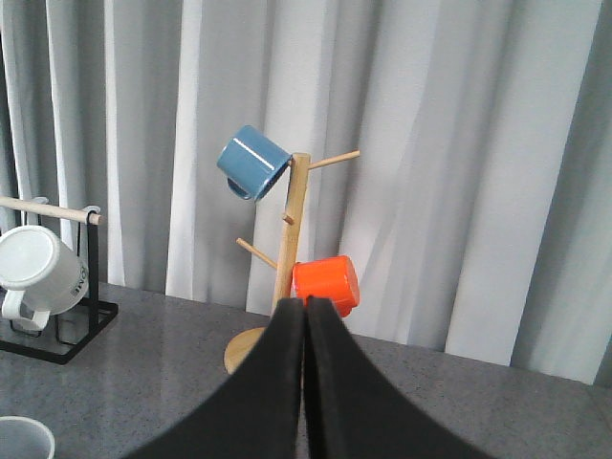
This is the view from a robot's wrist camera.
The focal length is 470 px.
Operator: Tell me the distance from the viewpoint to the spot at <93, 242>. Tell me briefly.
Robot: 24 in, roughly.
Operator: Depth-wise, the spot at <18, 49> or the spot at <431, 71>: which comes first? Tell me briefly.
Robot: The closer one is the spot at <431, 71>.
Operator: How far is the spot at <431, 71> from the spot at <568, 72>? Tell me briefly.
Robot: I'd say 6 in.
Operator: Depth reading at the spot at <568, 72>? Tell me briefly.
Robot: Close to 22 in.
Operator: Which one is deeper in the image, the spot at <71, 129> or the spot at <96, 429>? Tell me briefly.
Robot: The spot at <71, 129> is further away.
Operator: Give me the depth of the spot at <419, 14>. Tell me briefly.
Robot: 23 in, roughly.
